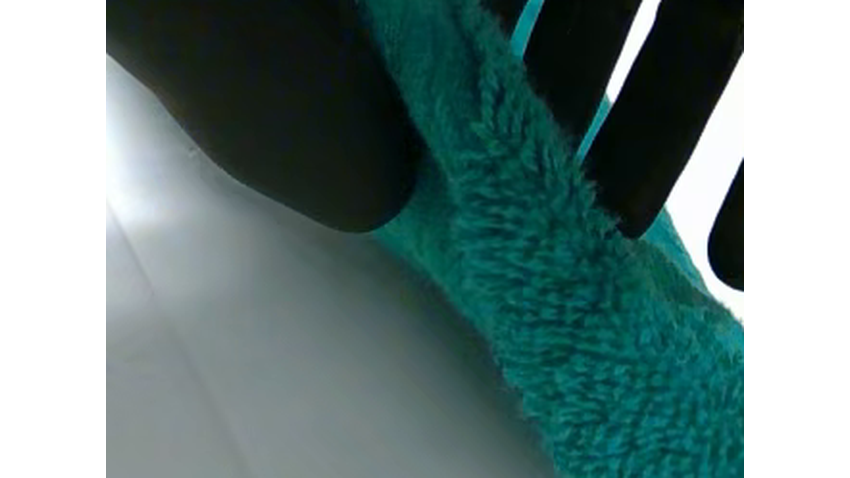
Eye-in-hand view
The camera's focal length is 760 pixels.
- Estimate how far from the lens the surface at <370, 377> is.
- ~16.7 cm
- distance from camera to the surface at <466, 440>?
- ~16.9 cm
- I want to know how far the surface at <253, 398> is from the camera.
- ~15.3 cm
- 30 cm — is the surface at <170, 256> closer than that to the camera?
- yes
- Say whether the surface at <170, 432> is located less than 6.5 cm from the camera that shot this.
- no
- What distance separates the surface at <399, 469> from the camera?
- ~15.8 cm
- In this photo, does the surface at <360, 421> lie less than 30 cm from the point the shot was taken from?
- yes
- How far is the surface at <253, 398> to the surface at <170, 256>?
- ~3.5 cm
